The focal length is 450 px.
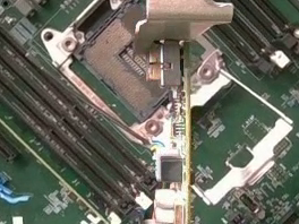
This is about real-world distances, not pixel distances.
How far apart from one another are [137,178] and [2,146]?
0.270 ft

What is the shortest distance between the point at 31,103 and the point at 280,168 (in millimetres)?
159

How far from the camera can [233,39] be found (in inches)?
10.68

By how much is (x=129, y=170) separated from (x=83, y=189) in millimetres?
30

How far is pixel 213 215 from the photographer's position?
280 millimetres

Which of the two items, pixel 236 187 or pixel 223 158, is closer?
pixel 236 187

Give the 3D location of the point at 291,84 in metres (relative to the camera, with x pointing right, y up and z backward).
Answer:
(0.088, 0.017, -0.279)

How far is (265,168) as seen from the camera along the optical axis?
222 mm

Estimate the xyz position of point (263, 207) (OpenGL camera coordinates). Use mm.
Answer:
(72, -60, -281)

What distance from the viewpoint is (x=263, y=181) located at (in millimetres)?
281

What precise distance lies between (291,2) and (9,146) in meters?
0.19

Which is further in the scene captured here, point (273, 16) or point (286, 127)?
point (273, 16)

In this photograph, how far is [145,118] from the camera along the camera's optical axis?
27.1 cm

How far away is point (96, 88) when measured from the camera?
0.887 ft

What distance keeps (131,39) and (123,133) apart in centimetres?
5.7

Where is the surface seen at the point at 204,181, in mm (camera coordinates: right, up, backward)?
(34, -43, -278)

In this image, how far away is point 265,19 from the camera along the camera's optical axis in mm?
271

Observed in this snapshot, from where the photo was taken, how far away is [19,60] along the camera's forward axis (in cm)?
26.7

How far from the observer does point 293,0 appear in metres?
0.27

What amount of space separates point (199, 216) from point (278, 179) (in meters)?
0.06
